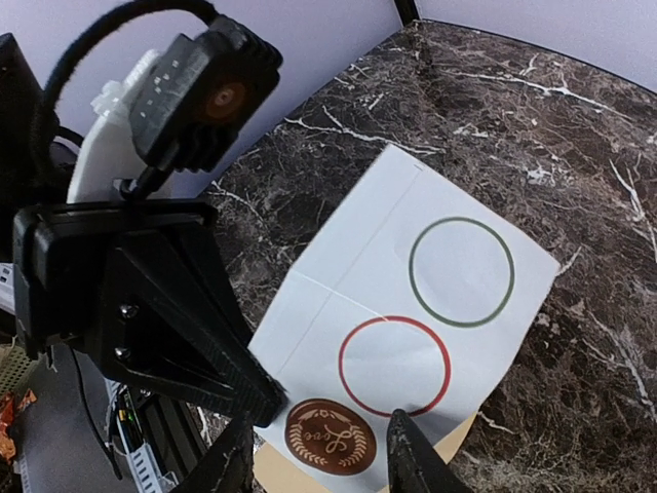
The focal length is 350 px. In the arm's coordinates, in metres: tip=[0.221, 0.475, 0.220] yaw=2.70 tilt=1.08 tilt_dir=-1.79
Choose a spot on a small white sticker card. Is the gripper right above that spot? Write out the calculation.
Small white sticker card: pixel (407, 307)
Spot straight below the gripper: (332, 428)
Gap right in the picture ~ 0.029 m
Gap up in the picture ~ 0.030 m
Picture right, in the arm's axes = (cos(yaw), sin(yaw)) = (cos(2.70), sin(2.70)) = (-0.904, 0.427)
Picture up, in the arm's axes = (-sin(yaw), cos(yaw)) = (-0.427, -0.904)
Move = gap right * picture right + gap up * picture up = 0.029 * (-0.904, 0.427) + 0.030 * (-0.427, -0.904) = (-0.039, -0.015) m
Target = tip + move = (0.221, 0.475) + (-0.039, -0.015) = (0.182, 0.460) m
Distance to move = sqrt((-0.039)**2 + (-0.015)**2) = 0.042 m
Lined up (within 0.02 m)? 0.042 >= 0.02, so no
